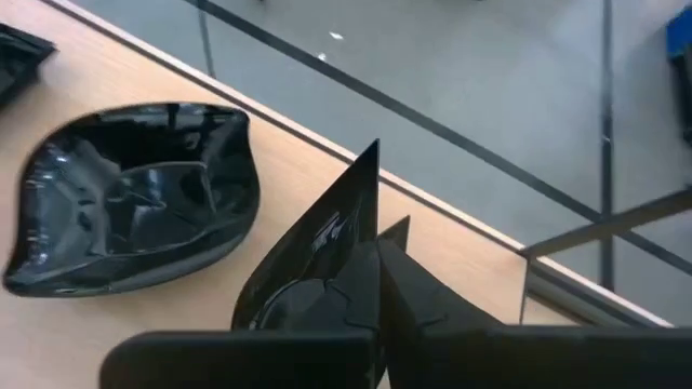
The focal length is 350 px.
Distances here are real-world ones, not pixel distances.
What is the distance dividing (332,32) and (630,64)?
2050 mm

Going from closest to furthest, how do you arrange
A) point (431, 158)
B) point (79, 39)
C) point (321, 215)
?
1. point (321, 215)
2. point (79, 39)
3. point (431, 158)

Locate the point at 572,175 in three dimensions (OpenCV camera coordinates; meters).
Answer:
(1.059, -0.099, 1.615)

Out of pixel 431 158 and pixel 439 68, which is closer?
pixel 431 158

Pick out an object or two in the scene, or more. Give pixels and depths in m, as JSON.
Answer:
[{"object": "glossy black teardrop plate", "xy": [319, 254], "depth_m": 0.128}]

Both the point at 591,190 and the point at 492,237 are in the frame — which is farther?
the point at 591,190

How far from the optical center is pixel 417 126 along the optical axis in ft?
4.830

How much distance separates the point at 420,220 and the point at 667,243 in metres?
1.989

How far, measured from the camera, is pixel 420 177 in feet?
4.418

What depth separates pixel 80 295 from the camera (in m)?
0.126

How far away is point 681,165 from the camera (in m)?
1.895

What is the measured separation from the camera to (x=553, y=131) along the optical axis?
1728 millimetres

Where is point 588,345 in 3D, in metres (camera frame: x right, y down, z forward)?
(0.025, 0.015, 0.035)

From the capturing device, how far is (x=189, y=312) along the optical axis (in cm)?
14.9

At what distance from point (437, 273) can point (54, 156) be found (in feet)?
0.602

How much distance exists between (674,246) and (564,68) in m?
1.102

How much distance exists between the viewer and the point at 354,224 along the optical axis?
123 mm

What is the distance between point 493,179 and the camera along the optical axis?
1455 millimetres
